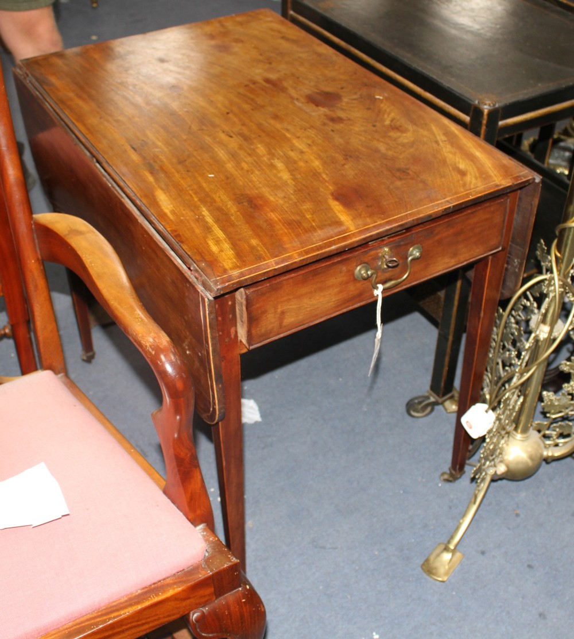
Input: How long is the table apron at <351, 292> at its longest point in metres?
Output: 0.40
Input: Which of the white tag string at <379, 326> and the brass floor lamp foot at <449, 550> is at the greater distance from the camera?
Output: brass floor lamp foot
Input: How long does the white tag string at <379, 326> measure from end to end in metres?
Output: 0.13
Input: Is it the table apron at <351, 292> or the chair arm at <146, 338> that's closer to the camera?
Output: chair arm
